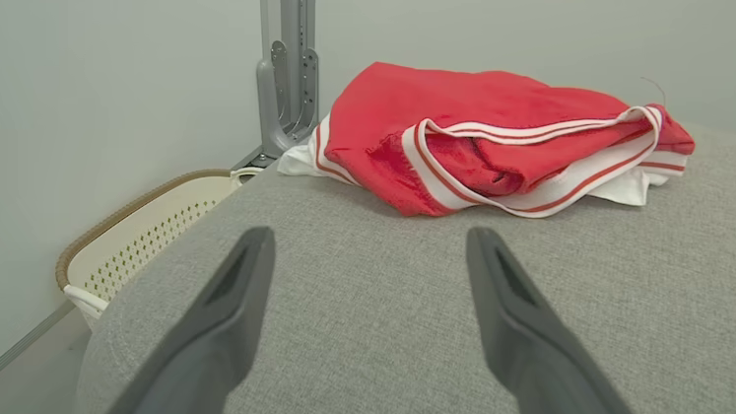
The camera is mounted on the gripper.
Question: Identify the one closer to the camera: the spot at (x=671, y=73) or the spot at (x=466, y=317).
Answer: Closer: the spot at (x=466, y=317)

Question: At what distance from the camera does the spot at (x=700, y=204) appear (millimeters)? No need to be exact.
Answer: It's 336 millimeters away.

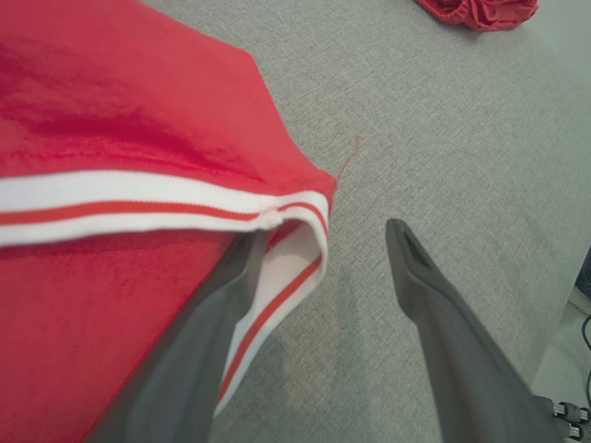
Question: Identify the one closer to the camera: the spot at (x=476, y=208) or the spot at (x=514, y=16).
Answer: Closer: the spot at (x=476, y=208)

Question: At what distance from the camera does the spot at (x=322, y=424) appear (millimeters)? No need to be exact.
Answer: It's 133 millimeters away.

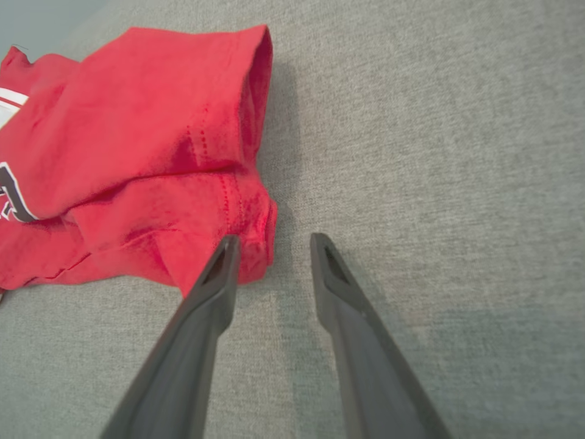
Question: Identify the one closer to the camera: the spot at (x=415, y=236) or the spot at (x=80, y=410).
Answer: Closer: the spot at (x=415, y=236)

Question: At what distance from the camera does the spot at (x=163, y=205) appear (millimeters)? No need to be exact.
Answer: It's 116 millimeters away.

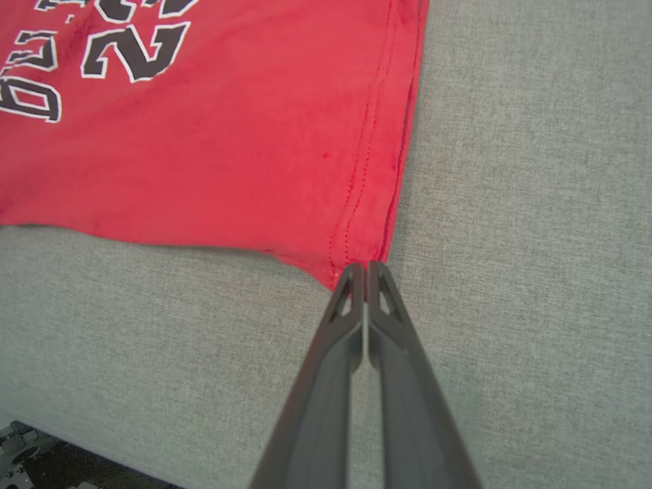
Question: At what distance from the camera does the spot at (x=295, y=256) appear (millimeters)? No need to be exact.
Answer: It's 166 millimeters away.

